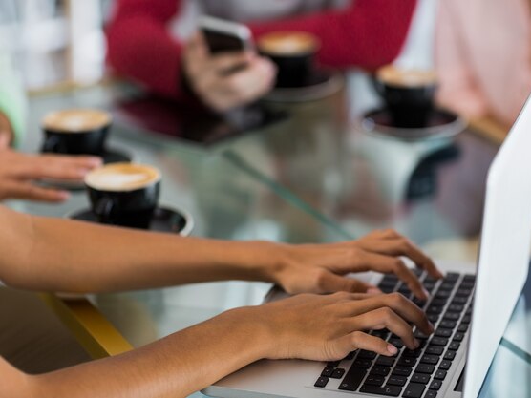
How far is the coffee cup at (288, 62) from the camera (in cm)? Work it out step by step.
Edge pixels: (256, 44), (319, 44)
Real size ≈ 8.8 cm
Apparent size = 319 - 256 = 63 px
Focal length ≈ 1350 px
Distance from the camera = focal length * real size / apparent size = 1350 * 8.8 / 63 = 188.6 cm
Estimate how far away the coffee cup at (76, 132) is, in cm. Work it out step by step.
Edge pixels: (41, 124), (110, 126)
Real size ≈ 8.3 cm
Apparent size = sqrt((110 - 41)^2 + (126 - 124)^2) = 69 px
Distance from the camera = focal length * real size / apparent size = 1350 * 8.3 / 69 = 162.4 cm
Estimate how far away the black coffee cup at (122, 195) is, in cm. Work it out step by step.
Edge pixels: (84, 180), (161, 180)
Real size ≈ 8.3 cm
Apparent size = 161 - 84 = 77 px
Distance from the camera = focal length * real size / apparent size = 1350 * 8.3 / 77 = 145.5 cm
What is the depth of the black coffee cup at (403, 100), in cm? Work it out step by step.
Edge pixels: (406, 69), (406, 127)
Real size ≈ 7.4 cm
Apparent size = 127 - 69 = 58 px
Distance from the camera = focal length * real size / apparent size = 1350 * 7.4 / 58 = 172.2 cm
